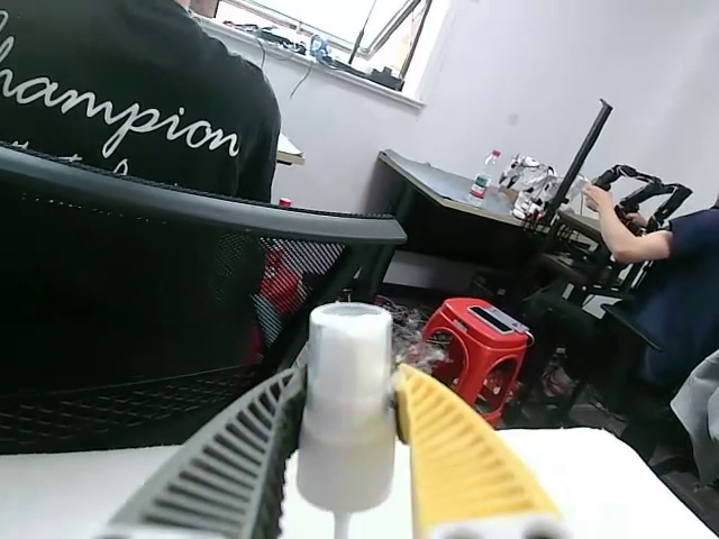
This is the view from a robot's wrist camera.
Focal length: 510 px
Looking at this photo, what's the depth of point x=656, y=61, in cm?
It's roughly 242.3 centimeters from the lens.
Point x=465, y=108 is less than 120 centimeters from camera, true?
no
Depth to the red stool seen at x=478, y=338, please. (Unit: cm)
Close to 157.4 centimeters.
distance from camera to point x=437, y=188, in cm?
Roughly 190.5 centimeters from the viewpoint.
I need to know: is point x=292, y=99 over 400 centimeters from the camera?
no
